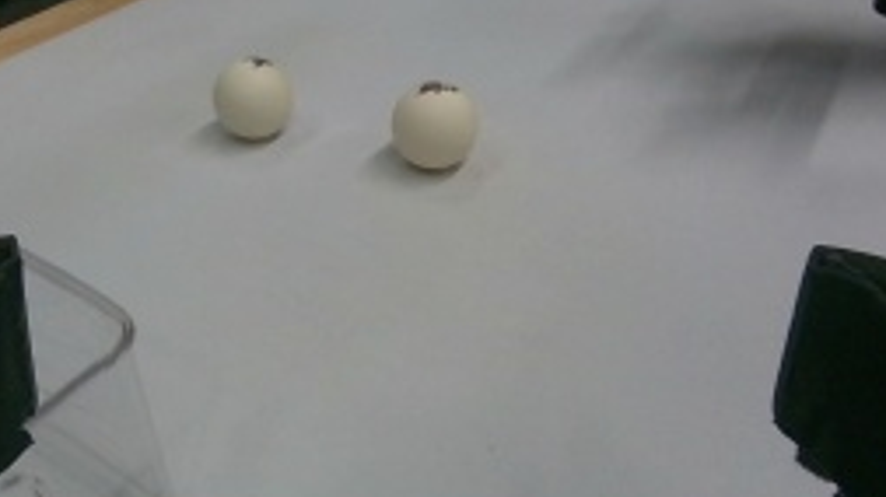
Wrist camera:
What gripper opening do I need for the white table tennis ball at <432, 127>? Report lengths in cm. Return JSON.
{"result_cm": 3.8}

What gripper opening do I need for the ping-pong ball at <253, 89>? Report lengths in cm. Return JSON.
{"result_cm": 3.8}

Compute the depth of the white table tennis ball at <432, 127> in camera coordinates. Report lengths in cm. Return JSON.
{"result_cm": 33.7}

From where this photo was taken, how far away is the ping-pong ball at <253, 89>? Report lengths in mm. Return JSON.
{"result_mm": 368}

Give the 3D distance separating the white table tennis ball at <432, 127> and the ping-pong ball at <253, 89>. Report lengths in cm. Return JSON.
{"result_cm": 9.1}

